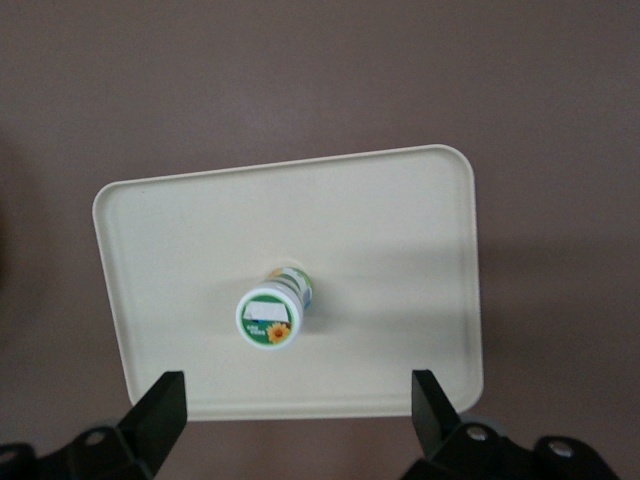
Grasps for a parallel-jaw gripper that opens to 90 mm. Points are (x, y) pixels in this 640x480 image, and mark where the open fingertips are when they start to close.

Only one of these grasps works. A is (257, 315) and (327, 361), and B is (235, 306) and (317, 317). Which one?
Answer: B

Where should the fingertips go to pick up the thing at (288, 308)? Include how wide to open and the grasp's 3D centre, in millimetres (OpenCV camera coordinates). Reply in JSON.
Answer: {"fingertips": [[241, 282], [310, 332]], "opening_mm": 77, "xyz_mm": [-44, 61, 349]}

